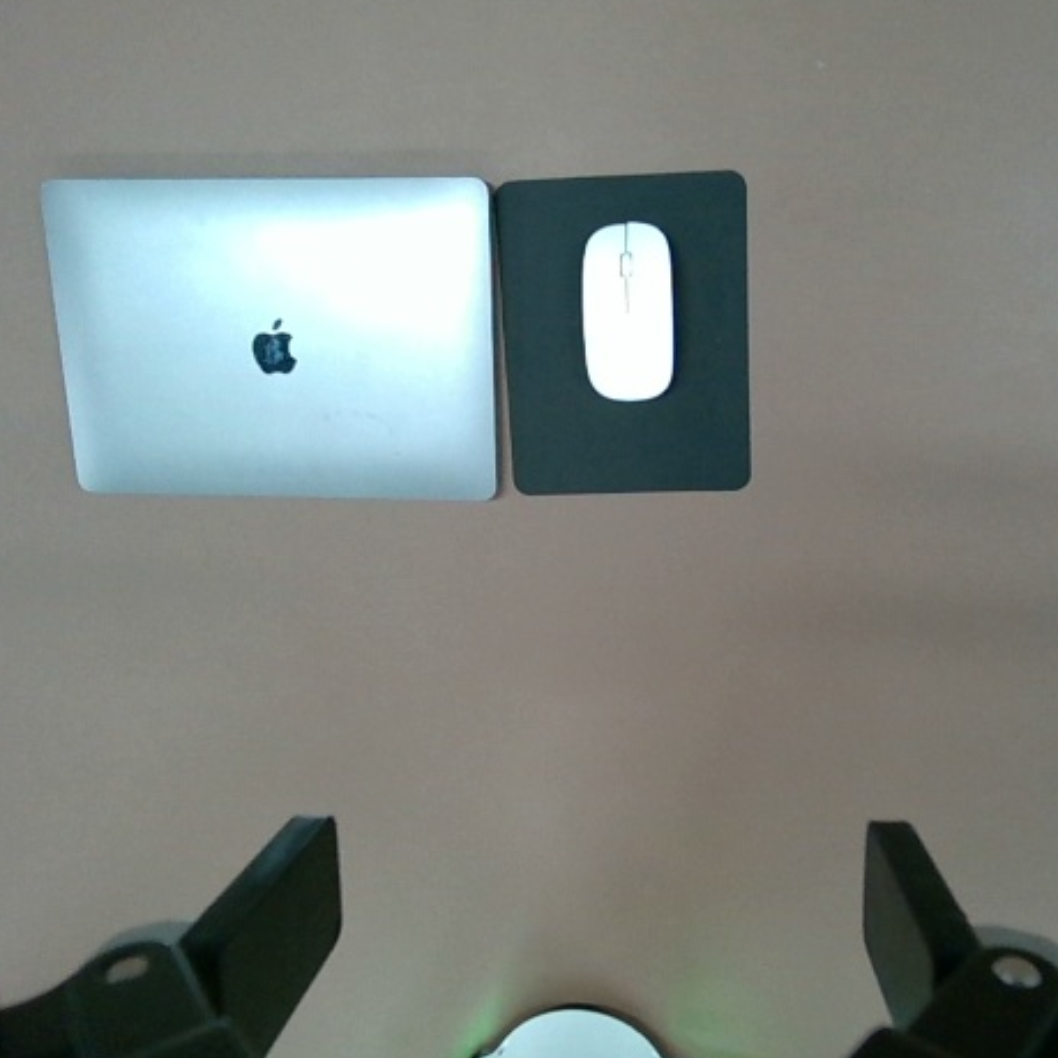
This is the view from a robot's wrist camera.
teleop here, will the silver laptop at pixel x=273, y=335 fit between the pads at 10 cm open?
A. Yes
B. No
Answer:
B
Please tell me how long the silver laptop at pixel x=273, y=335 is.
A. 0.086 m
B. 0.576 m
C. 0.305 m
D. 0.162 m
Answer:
C
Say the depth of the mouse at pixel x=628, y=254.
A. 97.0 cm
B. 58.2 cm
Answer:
B
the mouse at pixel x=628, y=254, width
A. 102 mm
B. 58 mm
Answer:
B
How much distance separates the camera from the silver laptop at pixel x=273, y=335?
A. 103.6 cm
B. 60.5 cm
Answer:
B
